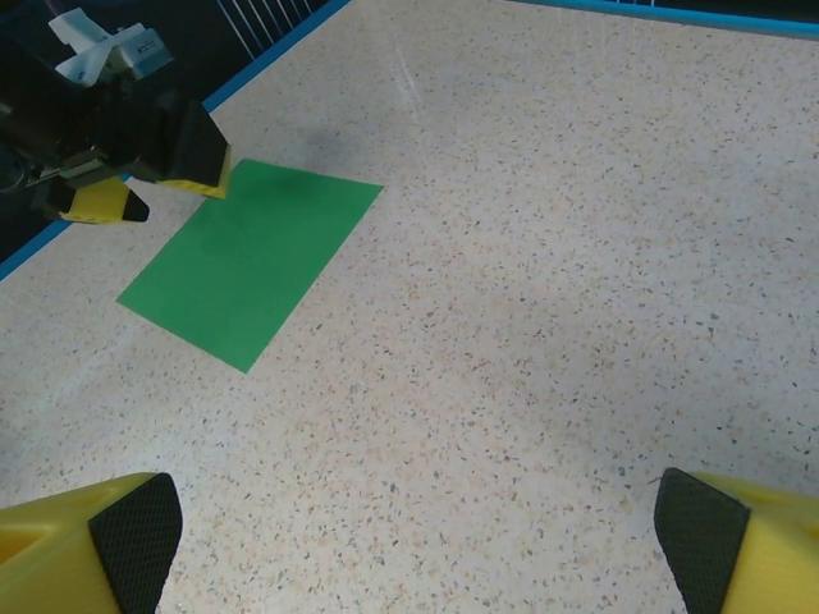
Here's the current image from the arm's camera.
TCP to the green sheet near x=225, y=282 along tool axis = 13.1 inches
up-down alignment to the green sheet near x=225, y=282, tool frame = down: 3.8 inches
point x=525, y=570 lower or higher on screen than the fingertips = lower
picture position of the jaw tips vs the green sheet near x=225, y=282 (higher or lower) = lower
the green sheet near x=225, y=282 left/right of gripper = left
